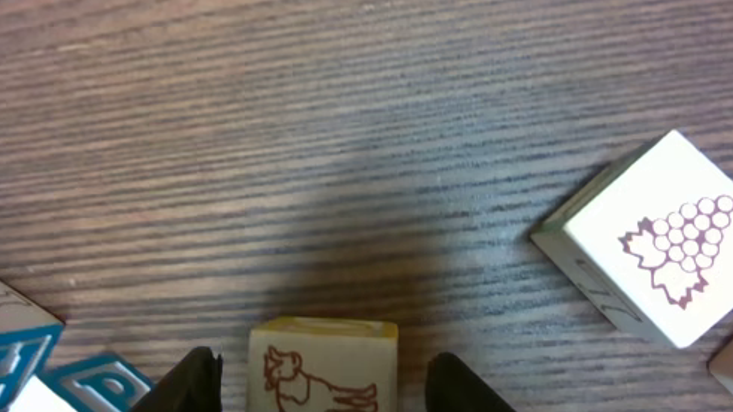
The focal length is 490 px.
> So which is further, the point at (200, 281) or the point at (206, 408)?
The point at (200, 281).
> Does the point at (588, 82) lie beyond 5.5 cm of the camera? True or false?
True.
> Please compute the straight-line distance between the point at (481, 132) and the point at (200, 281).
8.6 cm.
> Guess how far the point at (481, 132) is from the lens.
13.1 cm.
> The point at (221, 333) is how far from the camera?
12.9 cm.
